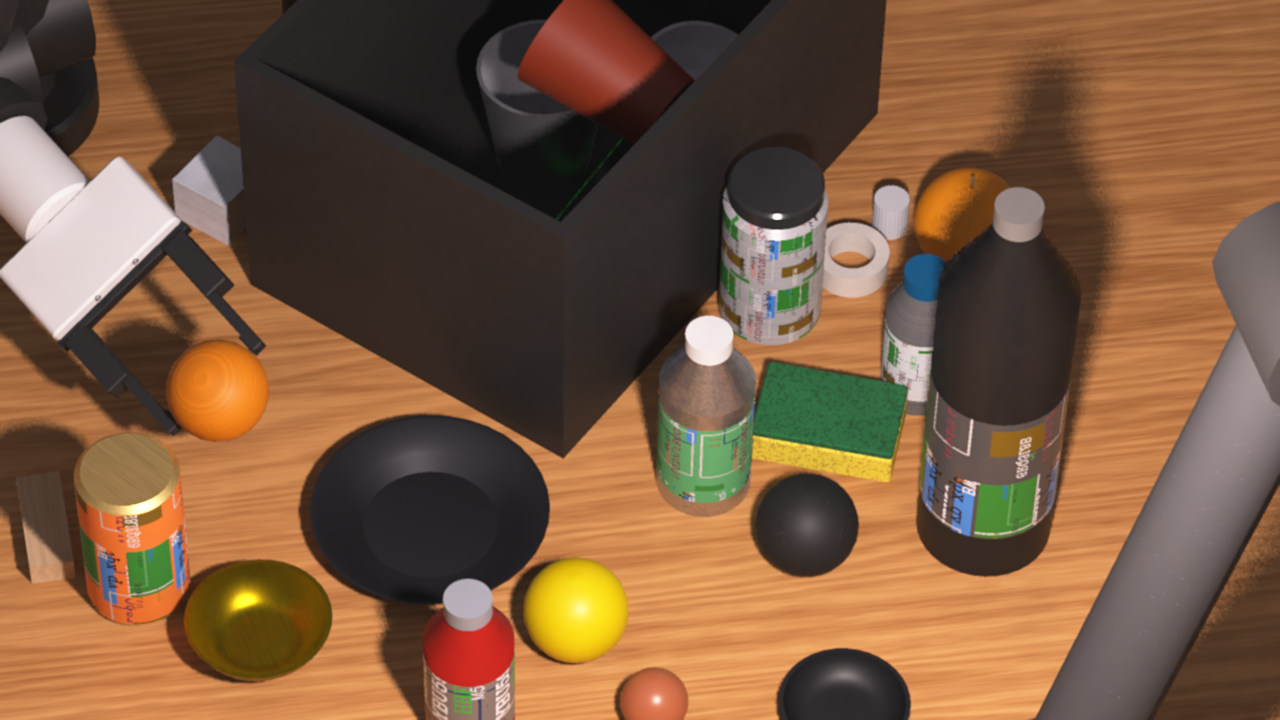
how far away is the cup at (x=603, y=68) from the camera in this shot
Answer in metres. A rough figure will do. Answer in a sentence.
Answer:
Measured from the camera, the cup at (x=603, y=68) is 3.2 m away.
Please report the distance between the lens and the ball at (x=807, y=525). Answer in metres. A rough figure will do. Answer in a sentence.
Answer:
Measured from the camera, the ball at (x=807, y=525) is 3.0 m away.
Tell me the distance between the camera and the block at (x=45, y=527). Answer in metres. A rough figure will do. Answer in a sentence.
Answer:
The range from the camera to the block at (x=45, y=527) is 3.1 m.
